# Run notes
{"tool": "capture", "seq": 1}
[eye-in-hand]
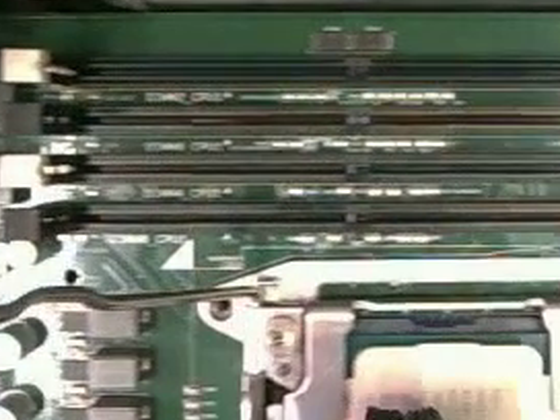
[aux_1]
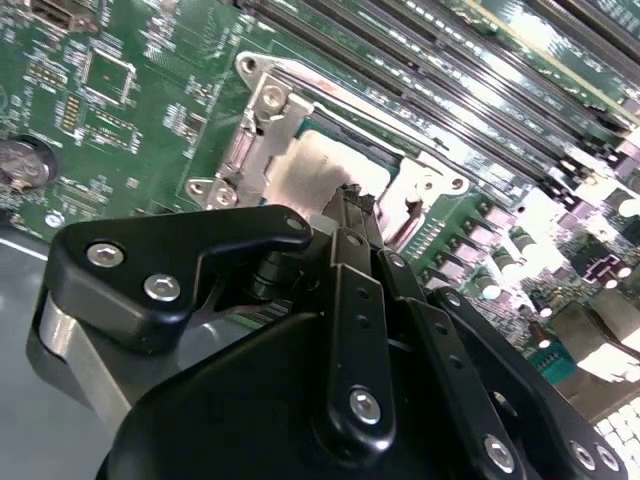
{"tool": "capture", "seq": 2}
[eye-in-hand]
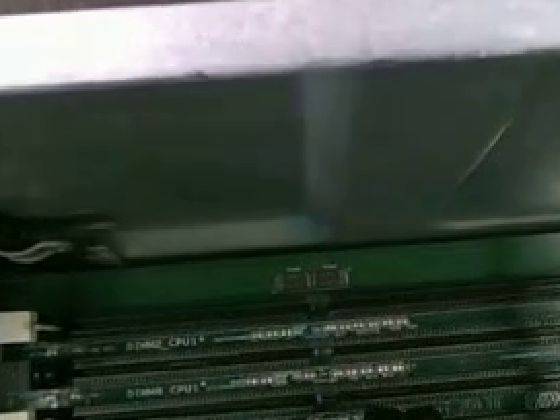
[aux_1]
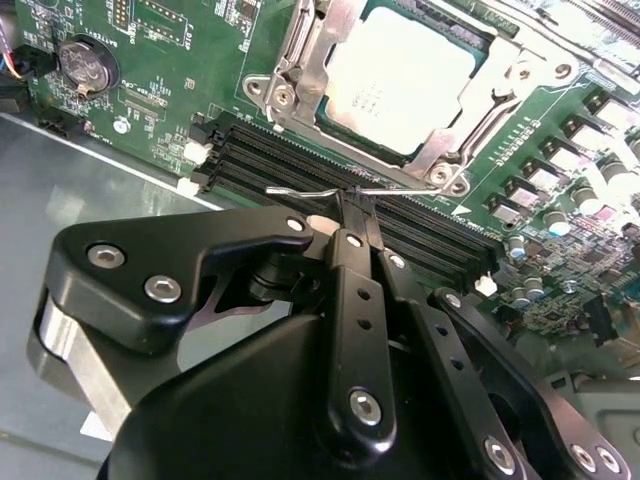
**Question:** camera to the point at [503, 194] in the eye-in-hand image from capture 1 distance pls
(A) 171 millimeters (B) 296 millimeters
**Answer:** (A) 171 millimeters

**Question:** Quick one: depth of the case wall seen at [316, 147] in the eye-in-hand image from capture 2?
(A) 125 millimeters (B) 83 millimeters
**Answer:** (A) 125 millimeters

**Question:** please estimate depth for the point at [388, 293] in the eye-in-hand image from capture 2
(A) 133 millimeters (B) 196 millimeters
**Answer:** (B) 196 millimeters

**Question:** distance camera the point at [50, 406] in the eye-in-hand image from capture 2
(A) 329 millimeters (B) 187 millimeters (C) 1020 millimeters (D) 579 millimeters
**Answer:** (B) 187 millimeters

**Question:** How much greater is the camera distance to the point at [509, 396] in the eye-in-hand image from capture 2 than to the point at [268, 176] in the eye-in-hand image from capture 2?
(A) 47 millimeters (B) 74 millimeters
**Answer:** (A) 47 millimeters

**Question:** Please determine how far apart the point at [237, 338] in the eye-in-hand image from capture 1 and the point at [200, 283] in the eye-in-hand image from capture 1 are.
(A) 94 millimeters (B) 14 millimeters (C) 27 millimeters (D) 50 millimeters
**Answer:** (B) 14 millimeters

